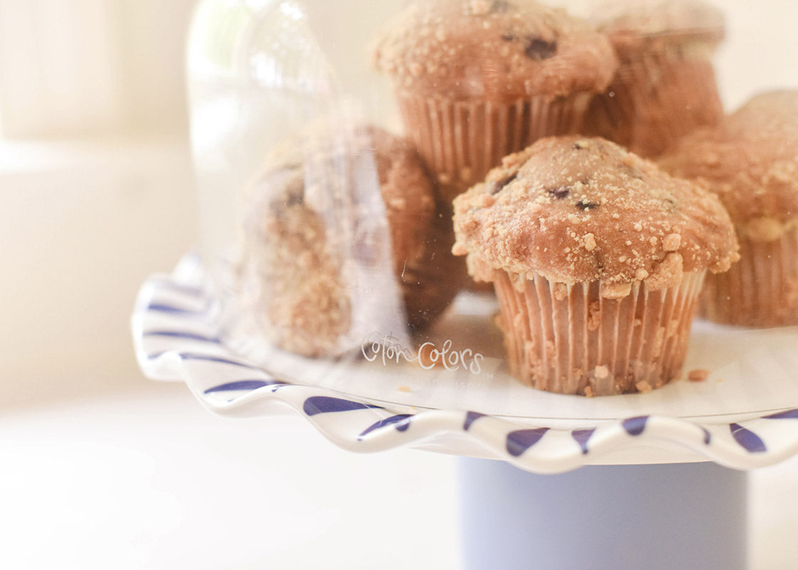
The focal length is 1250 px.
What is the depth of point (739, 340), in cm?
40.0
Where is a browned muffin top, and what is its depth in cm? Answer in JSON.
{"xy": [590, 219], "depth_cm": 36.7}
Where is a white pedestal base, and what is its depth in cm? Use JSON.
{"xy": [604, 516], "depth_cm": 40.3}
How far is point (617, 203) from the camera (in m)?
0.372
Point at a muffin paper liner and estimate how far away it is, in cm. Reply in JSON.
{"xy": [594, 333], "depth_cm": 38.5}
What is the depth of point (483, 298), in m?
0.406
